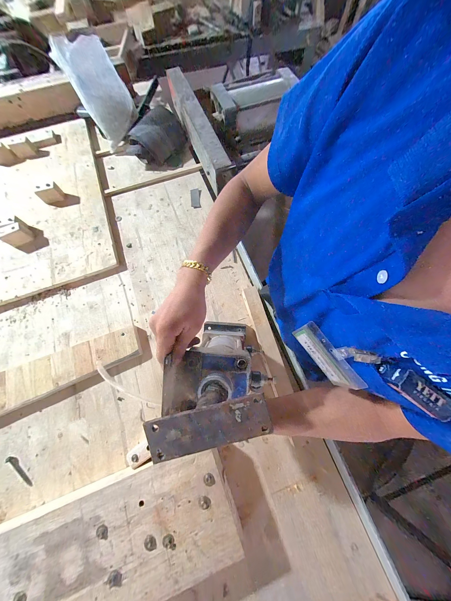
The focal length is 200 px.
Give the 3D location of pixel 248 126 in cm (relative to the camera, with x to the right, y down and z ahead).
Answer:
(7.3, -55.2, 62.6)

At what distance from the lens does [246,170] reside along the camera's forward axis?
32.3 cm

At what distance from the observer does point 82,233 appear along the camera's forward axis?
1.935 feet

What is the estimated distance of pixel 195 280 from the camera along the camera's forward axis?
0.901 feet

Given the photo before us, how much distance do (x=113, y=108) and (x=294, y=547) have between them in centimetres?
124.1

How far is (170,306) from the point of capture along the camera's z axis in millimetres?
258

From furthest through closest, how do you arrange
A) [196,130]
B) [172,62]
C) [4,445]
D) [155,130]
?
[172,62], [155,130], [196,130], [4,445]

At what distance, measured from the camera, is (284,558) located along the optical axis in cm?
36.0

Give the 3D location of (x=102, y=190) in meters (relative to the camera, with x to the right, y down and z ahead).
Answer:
(-0.410, -0.367, 0.658)

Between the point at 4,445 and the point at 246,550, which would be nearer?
the point at 246,550

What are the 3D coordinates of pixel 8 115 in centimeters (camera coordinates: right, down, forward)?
(-81.4, -69.4, 73.8)

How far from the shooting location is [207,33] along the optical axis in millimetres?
1033

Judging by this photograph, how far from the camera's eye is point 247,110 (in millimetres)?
602

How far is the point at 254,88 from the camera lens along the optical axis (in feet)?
2.001

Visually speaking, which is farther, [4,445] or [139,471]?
[4,445]

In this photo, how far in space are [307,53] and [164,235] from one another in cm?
193.8

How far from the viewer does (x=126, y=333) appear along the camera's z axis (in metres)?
0.480

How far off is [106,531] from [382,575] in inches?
19.15

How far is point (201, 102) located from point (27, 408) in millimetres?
977

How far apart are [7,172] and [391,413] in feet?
4.032

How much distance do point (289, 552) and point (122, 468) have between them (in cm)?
35.4

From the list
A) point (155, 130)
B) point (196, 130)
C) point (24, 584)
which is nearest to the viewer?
point (24, 584)

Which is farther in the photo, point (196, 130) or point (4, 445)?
point (196, 130)
